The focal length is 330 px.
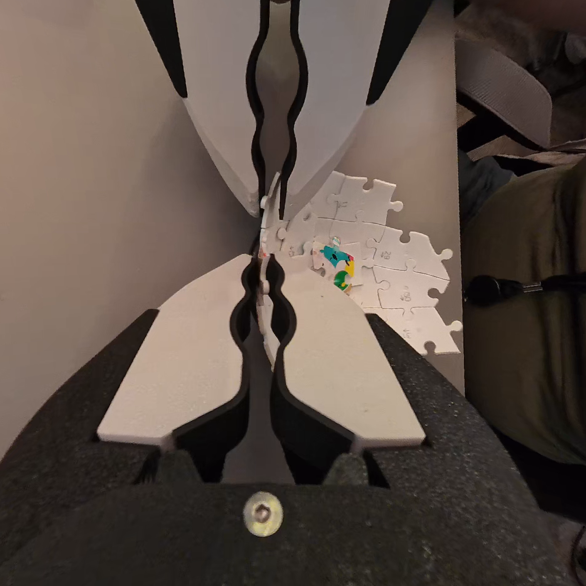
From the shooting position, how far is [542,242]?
344mm

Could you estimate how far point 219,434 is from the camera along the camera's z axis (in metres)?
0.07

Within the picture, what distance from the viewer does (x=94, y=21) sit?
14.2 centimetres

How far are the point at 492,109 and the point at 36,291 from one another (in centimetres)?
54.2

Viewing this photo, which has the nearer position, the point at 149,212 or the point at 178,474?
the point at 178,474

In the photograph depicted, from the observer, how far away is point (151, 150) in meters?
0.15

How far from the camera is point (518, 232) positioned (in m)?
0.36

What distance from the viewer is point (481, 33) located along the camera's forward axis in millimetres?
1421

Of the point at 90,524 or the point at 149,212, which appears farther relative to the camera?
the point at 149,212

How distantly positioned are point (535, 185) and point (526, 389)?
0.21 metres

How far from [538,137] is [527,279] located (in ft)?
0.97

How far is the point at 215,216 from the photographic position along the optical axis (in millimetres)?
169

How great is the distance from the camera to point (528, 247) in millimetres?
353

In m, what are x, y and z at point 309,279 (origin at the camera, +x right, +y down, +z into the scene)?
(0.004, -0.005, 0.110)

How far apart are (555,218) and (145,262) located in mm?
382

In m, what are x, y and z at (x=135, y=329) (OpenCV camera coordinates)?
(-0.042, 0.009, 0.085)

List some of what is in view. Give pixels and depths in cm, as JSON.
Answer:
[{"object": "puzzle ball", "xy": [385, 259], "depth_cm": 19.9}]
